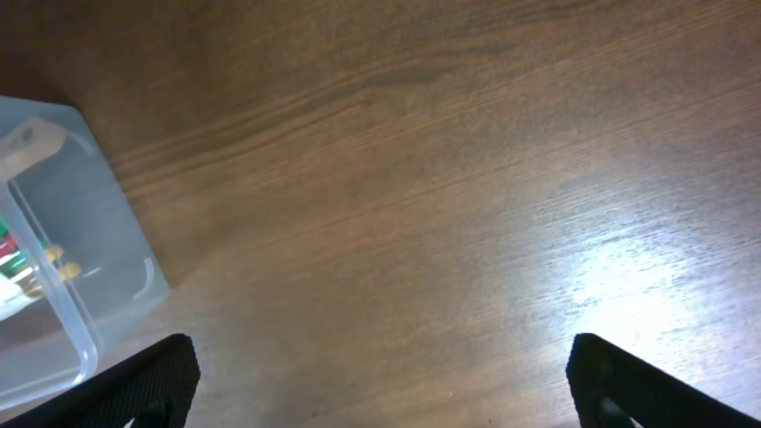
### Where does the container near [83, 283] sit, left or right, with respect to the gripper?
left

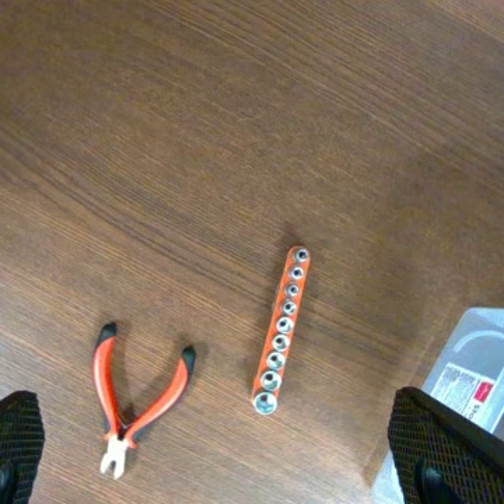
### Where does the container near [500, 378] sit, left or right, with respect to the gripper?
right

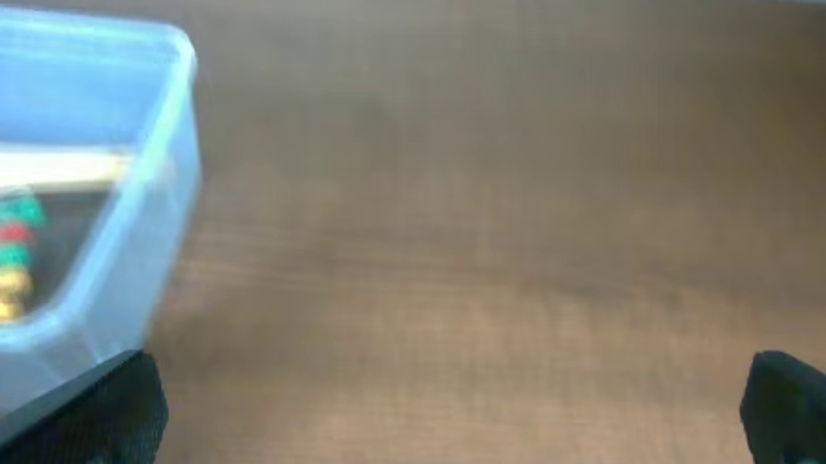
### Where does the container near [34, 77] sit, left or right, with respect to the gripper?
left

